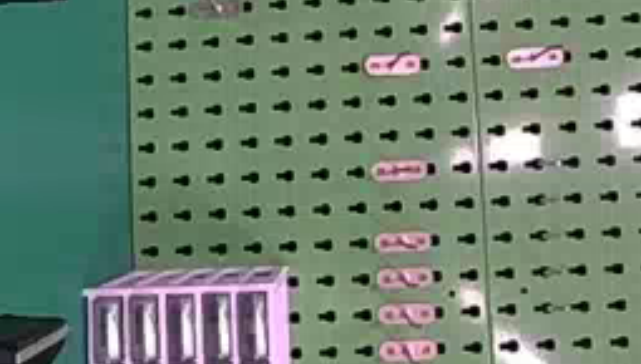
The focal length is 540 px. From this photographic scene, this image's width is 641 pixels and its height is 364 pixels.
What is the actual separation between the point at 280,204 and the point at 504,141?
325 millimetres

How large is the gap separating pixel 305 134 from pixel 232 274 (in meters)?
0.218

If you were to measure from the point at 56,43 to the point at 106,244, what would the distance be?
25.9 centimetres

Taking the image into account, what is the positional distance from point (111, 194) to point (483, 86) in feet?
1.733

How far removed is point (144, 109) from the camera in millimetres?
776

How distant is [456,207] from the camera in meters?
0.762

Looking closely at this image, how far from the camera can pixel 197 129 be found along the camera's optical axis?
773mm

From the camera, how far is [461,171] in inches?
30.73

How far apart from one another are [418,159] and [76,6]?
1.582 ft

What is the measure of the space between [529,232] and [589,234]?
8.2 centimetres

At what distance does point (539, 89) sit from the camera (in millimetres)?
758

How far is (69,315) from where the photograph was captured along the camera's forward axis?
0.592 m

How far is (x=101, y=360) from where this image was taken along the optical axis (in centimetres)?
61.3

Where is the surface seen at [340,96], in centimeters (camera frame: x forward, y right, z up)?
(76.7, 2.8, 12.2)

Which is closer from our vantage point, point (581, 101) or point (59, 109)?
point (59, 109)

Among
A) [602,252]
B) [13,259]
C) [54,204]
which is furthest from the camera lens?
[602,252]

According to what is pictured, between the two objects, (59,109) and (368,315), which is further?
(368,315)

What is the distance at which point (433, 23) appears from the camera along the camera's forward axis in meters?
0.764

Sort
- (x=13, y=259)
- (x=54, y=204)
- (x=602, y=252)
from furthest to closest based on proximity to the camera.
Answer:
(x=602, y=252), (x=54, y=204), (x=13, y=259)

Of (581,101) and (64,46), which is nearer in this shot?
(64,46)

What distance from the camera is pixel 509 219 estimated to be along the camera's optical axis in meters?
0.759

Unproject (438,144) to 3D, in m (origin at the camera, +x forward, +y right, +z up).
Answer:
(0.763, 0.165, 0.053)

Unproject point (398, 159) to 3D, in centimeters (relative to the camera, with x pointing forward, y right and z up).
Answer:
(76.4, 10.9, 3.2)
